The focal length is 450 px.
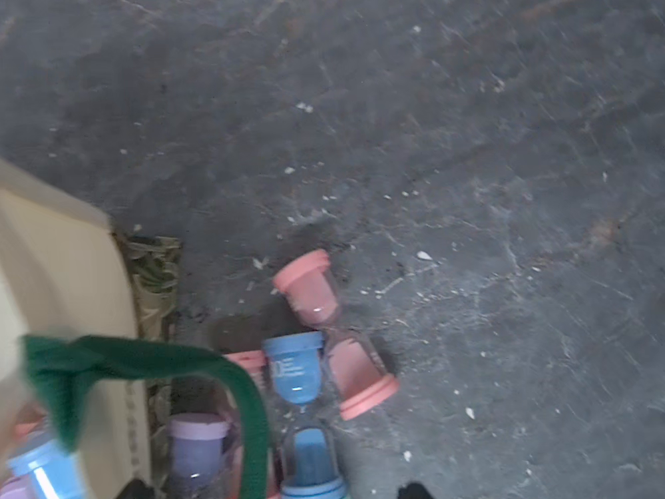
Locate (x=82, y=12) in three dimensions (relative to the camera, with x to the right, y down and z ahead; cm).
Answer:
(-25.7, -22.5, 42.9)

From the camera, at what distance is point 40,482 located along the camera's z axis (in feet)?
0.779

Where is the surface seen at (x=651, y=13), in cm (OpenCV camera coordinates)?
(24.4, -17.1, 37.8)

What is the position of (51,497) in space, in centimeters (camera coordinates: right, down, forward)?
(-16.1, 13.2, 23.9)

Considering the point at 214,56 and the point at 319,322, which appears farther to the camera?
the point at 214,56

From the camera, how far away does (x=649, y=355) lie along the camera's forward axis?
325 mm

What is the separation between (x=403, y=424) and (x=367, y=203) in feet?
0.510

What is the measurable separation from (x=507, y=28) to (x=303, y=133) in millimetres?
185

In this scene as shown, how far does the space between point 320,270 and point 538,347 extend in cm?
15.9

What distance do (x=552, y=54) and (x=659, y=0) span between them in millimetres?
88

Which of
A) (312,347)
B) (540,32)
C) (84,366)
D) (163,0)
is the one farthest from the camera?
(163,0)

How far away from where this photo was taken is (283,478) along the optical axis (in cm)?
31.0

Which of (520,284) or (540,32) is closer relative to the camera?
(520,284)

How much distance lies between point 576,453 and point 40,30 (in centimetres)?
58.2

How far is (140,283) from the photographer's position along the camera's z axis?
1.125 ft

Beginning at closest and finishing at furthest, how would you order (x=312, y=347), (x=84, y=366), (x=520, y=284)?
(x=84, y=366) < (x=312, y=347) < (x=520, y=284)

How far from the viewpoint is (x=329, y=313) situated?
1.079ft

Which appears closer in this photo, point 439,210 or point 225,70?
point 439,210

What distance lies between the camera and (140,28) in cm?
41.8

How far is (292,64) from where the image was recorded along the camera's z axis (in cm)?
39.5

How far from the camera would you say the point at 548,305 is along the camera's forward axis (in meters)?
0.336

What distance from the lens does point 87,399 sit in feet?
0.487

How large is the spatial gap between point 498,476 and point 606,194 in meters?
0.201
